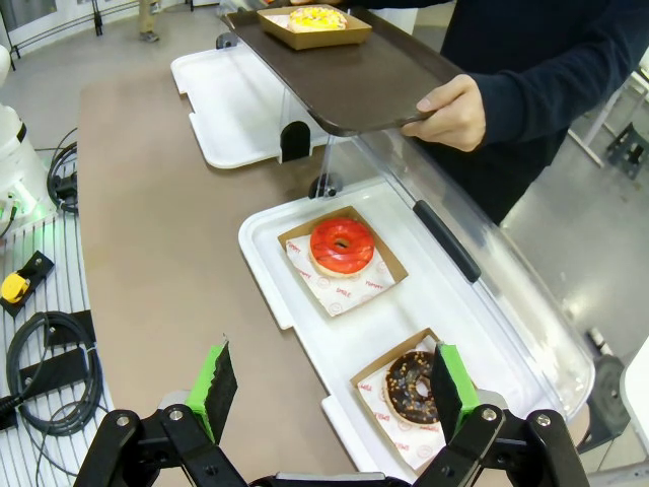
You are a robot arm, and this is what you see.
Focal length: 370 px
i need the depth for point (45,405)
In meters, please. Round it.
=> Approximately 0.46 meters.
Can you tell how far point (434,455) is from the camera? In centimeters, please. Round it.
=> Approximately 38 centimeters.
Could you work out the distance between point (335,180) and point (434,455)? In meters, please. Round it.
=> Approximately 0.40 meters.
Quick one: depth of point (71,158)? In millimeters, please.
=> Approximately 763 millimeters.
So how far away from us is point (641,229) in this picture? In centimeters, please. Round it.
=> Approximately 211 centimeters.
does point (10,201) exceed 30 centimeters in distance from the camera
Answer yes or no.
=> Yes.
